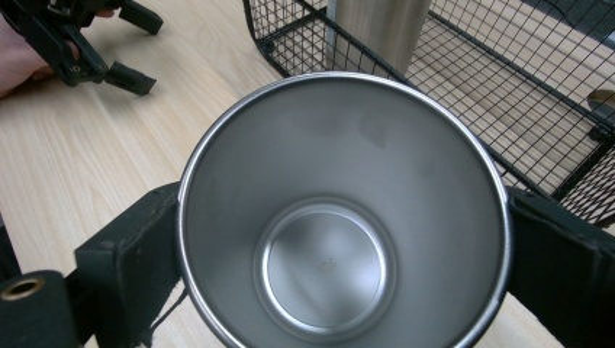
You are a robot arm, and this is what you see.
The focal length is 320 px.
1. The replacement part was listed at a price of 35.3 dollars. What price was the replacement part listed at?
35.3 dollars
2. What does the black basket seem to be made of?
Metal wire mesh
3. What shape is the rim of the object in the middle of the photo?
The rim is round, like a circle.
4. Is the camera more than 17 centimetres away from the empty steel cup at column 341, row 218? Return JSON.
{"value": false}
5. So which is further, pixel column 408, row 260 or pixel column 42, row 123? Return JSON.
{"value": "pixel column 42, row 123"}
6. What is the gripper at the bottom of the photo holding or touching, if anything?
It is holding a silver-grey metal cup between its black fingers.
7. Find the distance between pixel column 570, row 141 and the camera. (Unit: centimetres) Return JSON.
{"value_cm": 29.5}
